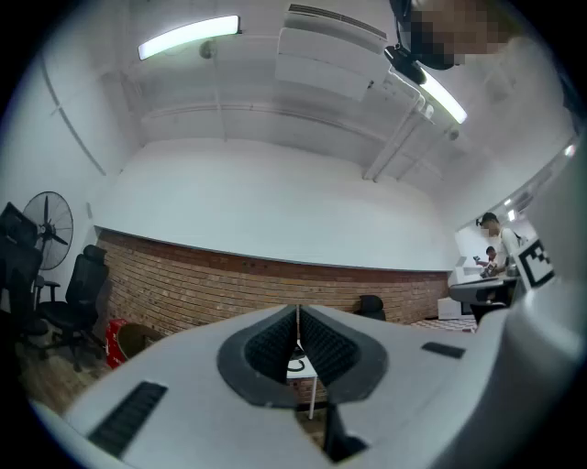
pixel (203, 275) z distance from camera: 108 centimetres
depth at pixel (190, 269): 108 centimetres
camera-to-pixel (414, 233) distance: 156 centimetres
distance from camera to pixel (224, 197): 130 centimetres
pixel (369, 245) camera distance: 134 centimetres
nearer to lens (pixel (358, 259) / pixel (203, 240)): pixel (203, 240)
line length pixel (224, 197) to pixel (414, 233): 241 centimetres
